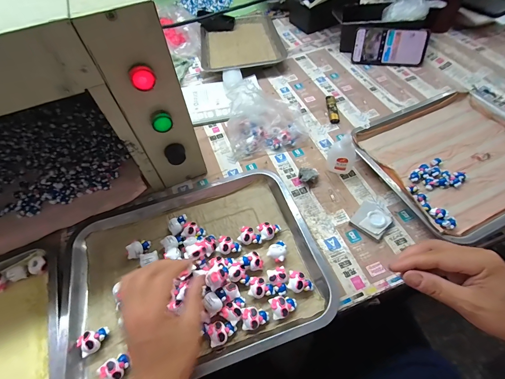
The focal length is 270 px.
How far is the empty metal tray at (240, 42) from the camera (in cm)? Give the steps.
Edge pixels: (200, 59), (285, 48)
Actual size: about 24.2 cm
Size in the image = sqrt((285 - 200)^2 + (59 - 48)^2) = 86 px
Depth = focal length * actual size / size in the image = 270 * 24.2 / 86 = 76.0 cm
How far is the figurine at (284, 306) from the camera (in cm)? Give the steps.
Edge pixels: (269, 303), (296, 303)
Actual size: about 3.6 cm
Size in the image = 296 - 269 = 27 px
Depth = focal length * actual size / size in the image = 270 * 3.6 / 27 = 36.0 cm
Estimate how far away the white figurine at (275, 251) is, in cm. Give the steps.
Edge pixels: (279, 240), (279, 263)
Actual size: about 3.3 cm
Size in the image = 263 - 240 = 23 px
Depth = focal length * actual size / size in the image = 270 * 3.3 / 23 = 38.7 cm
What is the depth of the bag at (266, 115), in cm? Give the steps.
Edge pixels: (226, 127), (306, 127)
Actual size: about 15.4 cm
Size in the image = 306 - 226 = 80 px
Depth = focal length * actual size / size in the image = 270 * 15.4 / 80 = 52.0 cm
